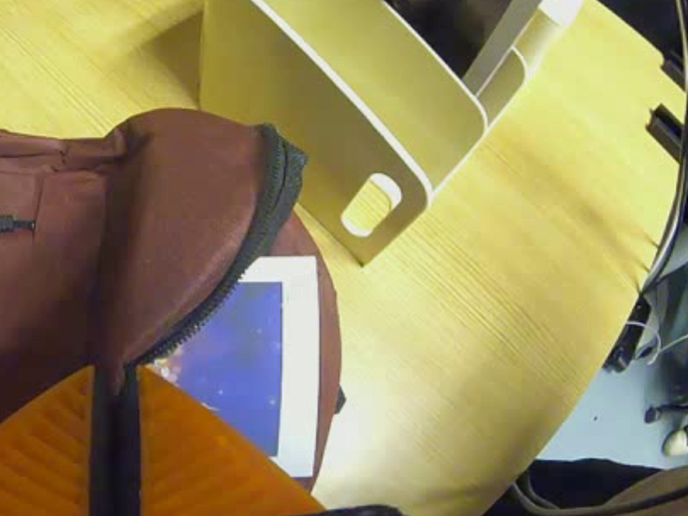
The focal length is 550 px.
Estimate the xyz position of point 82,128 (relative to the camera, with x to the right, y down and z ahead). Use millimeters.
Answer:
(-219, -125, 408)

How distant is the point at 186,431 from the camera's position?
0.373 feet

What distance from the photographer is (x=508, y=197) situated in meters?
0.537

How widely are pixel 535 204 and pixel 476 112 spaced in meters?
0.210

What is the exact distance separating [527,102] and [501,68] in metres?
0.189

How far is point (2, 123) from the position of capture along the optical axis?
1.244 ft

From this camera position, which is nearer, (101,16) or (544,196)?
(101,16)

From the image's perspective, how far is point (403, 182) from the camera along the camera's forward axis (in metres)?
0.352

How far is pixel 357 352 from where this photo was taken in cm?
43.1

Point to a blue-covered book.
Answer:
[255, 357]

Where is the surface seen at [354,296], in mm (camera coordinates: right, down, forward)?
(9, 35, 445)

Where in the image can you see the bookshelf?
(323, 50)

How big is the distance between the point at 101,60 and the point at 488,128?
35.5 cm

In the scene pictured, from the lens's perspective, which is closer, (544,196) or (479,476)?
(479,476)

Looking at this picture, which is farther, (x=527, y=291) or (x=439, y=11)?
(x=527, y=291)

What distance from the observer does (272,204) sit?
0.179 metres

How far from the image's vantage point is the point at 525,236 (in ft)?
1.734

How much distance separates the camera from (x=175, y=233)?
0.168 meters

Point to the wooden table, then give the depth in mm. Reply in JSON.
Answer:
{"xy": [508, 304], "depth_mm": 495}

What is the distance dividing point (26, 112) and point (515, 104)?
20.51 inches
